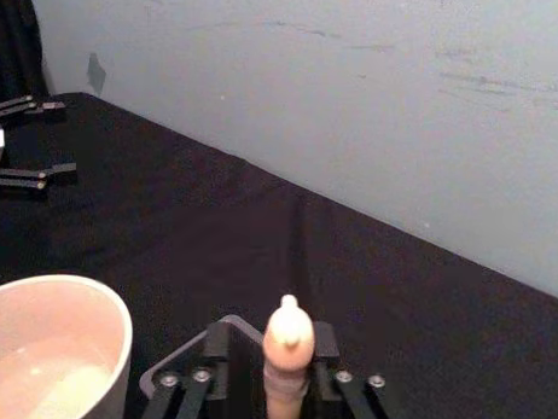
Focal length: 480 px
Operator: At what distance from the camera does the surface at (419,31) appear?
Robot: 38.8 centimeters
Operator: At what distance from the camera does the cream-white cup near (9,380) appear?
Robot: 31.0 centimeters
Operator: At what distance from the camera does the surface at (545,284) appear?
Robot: 41.1 centimeters
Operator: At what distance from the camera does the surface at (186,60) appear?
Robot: 61.2 centimeters
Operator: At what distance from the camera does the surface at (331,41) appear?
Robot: 44.8 centimeters
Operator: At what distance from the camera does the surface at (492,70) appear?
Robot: 36.4 centimeters
